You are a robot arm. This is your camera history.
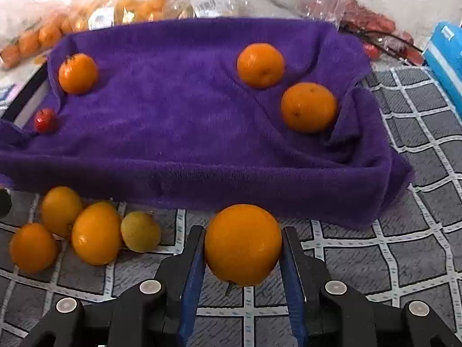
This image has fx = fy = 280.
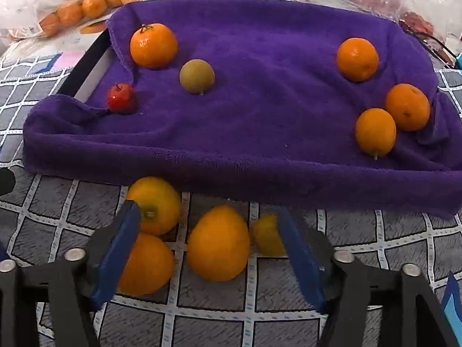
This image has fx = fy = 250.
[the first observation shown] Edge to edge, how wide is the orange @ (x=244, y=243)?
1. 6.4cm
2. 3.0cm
2
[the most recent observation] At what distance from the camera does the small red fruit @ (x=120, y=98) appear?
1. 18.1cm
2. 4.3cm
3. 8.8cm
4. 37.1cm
1
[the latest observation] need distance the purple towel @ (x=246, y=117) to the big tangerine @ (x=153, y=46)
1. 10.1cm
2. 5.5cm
1
